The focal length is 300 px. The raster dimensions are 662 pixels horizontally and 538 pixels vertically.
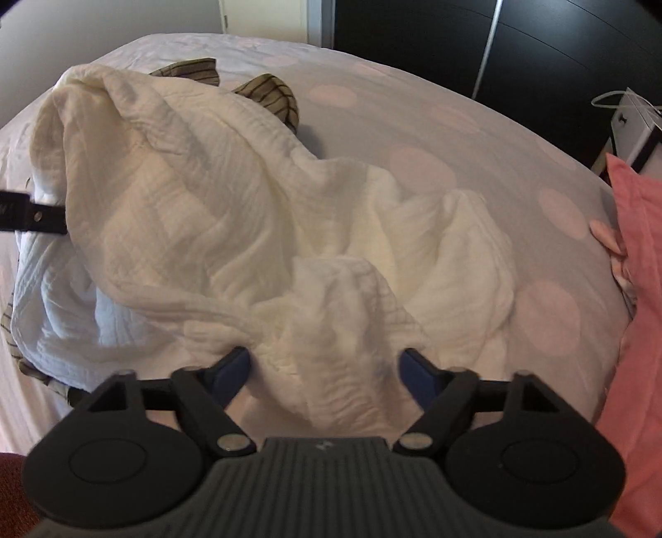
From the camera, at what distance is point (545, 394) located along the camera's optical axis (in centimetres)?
6.9

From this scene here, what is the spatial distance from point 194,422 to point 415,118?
409 millimetres

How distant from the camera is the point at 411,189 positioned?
0.280m

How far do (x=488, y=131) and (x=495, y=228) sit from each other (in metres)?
0.254

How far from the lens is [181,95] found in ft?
0.561

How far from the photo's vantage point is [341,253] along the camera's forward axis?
19.8cm

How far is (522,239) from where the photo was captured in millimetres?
253

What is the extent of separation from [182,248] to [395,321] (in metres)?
0.111

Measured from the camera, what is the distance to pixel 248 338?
0.445 ft

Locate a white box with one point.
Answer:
[634,124]

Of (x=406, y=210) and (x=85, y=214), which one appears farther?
(x=406, y=210)

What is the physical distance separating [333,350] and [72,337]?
0.599ft

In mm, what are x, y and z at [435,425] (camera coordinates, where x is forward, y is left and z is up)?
(62, -25, -33)

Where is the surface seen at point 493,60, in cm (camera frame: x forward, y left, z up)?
(92.4, -72.1, 93.1)

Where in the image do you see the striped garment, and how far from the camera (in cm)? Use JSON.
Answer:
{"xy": [274, 95], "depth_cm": 24.7}

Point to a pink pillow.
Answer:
(636, 289)

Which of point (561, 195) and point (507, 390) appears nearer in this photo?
point (507, 390)

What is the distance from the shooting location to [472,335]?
0.162 m

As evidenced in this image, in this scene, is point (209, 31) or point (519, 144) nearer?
point (519, 144)

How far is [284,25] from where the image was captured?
141.4 centimetres
